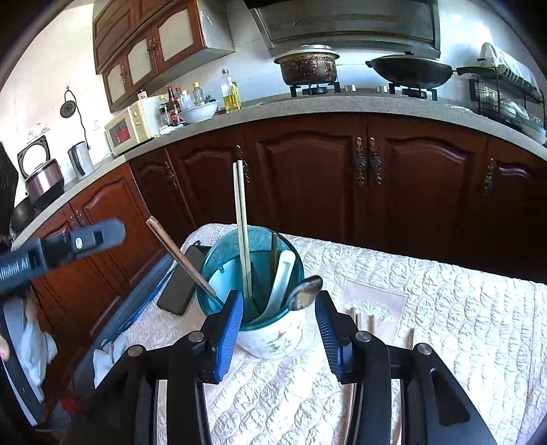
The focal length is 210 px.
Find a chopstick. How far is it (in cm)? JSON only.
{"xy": [238, 166], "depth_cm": 23.8}
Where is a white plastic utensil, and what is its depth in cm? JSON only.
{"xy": [287, 257], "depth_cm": 20.3}
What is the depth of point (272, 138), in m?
0.608
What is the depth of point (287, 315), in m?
0.191
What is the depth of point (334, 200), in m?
0.675
